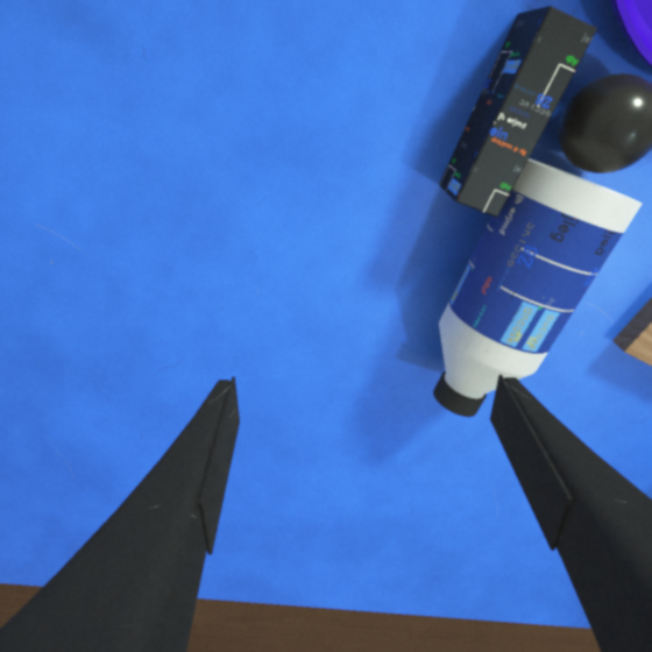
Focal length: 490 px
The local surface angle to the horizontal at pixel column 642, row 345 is 1°.
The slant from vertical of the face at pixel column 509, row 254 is 38°.
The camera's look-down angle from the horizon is 62°.
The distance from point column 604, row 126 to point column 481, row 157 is 56mm.
